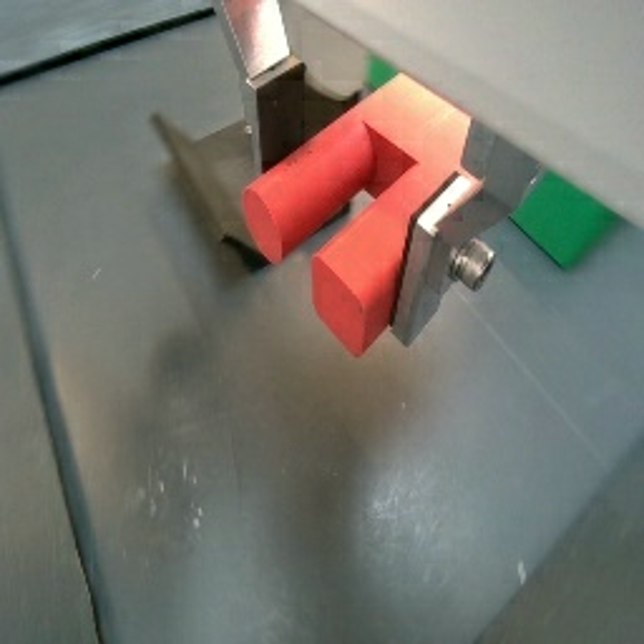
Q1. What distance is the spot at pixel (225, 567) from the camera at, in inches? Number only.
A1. 7.5

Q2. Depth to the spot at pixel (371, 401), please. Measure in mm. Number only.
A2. 234

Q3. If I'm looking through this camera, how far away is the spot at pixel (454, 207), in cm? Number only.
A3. 10.8

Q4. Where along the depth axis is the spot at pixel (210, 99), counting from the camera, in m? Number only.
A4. 0.375

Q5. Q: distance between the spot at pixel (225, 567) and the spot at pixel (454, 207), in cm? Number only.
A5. 16.3

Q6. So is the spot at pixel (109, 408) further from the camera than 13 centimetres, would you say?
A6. Yes

